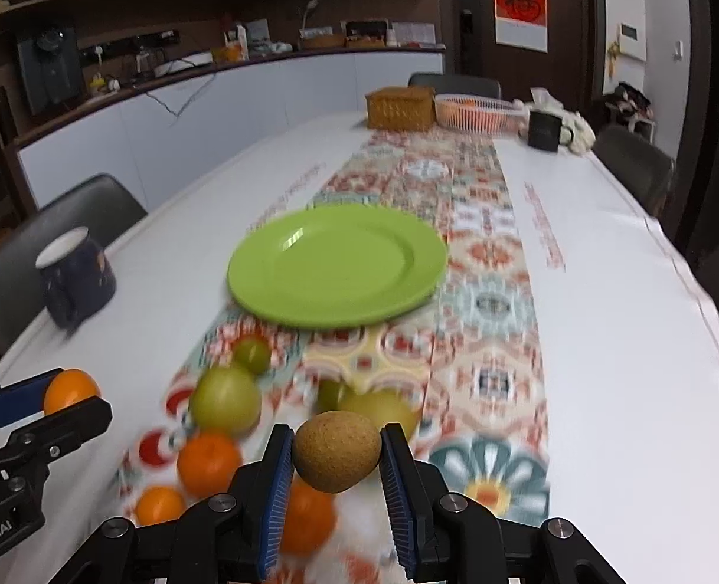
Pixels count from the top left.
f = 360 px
[request] Tell me if the spot at x=100, y=199 is beyond 12 in from the camera. Answer yes or no.
[reply] Yes.
[request] please estimate depth for the spot at x=619, y=150
[reply] 26.7 in from the camera.
[request] I'm wondering how far the spot at x=336, y=213 is from the spot at x=619, y=150.
[reply] It comes to 29.9 in.
